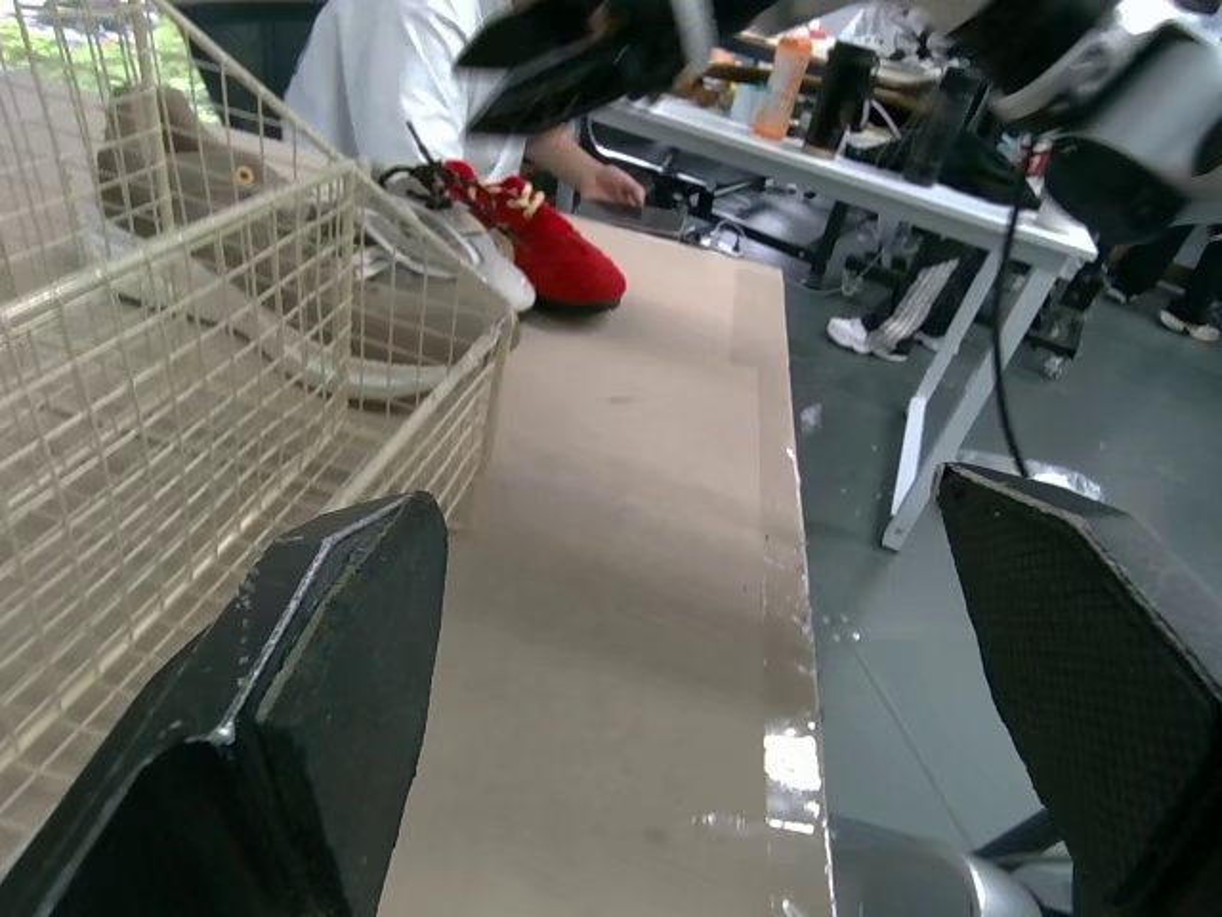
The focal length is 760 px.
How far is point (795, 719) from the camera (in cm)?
27.0
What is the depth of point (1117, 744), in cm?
6.5
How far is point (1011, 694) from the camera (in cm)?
8.2
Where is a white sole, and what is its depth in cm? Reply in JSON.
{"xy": [325, 367], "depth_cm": 34.1}
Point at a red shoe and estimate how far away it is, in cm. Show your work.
Location: (575, 277)
Endpoints: (453, 162), (602, 311)
Apparent size = sqrt((602 - 453)^2 + (311 - 162)^2) = 211 px
Real size ≈ 14.1 cm
Distance from the camera = focal length * real size / apparent size = 760 * 14.1 / 211 = 50.8 cm
